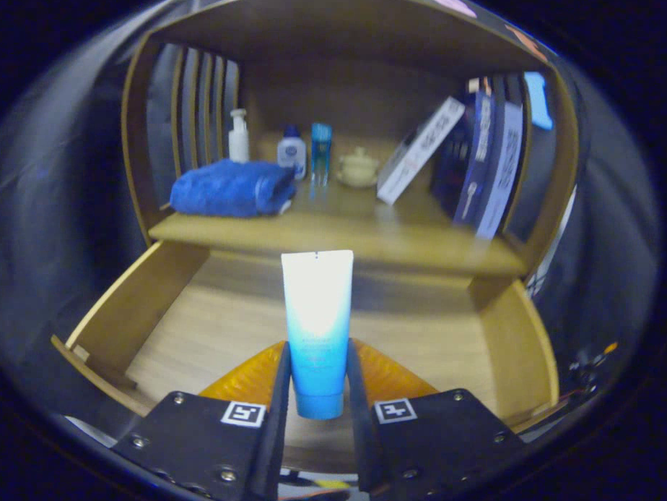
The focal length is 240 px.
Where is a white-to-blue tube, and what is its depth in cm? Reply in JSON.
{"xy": [317, 324], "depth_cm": 11.9}
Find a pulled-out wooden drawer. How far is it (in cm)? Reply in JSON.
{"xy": [162, 303], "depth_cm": 27.7}
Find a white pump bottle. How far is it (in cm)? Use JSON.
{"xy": [239, 136], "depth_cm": 39.2}
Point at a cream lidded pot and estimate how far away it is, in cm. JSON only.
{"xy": [358, 167], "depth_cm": 39.6}
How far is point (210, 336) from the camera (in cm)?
25.7
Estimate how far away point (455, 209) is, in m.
0.314
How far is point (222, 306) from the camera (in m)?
0.302
